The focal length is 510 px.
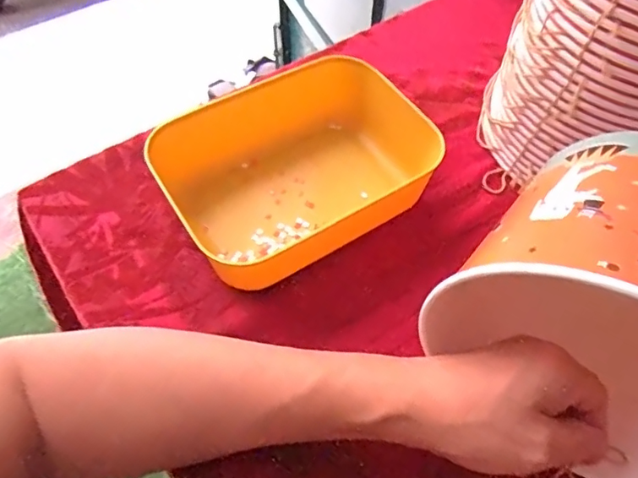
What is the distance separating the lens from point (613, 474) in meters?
0.283

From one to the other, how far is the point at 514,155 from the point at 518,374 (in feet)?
0.711

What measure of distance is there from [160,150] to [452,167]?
0.232 metres

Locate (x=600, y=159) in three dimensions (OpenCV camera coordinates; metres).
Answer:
(0.151, -0.043, 0.269)

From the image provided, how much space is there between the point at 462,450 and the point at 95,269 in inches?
10.97

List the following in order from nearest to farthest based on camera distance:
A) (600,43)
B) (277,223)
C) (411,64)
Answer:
(600,43)
(277,223)
(411,64)

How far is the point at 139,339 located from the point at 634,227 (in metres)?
0.256

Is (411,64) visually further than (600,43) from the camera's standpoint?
Yes

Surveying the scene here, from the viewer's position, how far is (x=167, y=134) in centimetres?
37.5

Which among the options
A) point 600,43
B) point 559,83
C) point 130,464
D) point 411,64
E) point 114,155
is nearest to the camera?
point 130,464

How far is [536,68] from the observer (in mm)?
349

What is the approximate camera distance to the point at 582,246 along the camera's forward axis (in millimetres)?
217

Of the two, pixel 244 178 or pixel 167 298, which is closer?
pixel 167 298

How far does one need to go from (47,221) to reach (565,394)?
1.224ft

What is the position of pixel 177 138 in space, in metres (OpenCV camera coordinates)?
(-0.105, -0.074, 0.383)

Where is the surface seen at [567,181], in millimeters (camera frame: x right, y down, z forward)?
(132, -31, 266)

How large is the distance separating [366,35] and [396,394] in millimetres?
390

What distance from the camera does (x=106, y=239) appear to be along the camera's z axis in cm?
39.0

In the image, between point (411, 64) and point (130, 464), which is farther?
point (411, 64)

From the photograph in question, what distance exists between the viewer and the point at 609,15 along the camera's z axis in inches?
11.20

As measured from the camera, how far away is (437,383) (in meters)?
0.254

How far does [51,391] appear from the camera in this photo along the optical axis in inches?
10.33

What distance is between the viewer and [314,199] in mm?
409
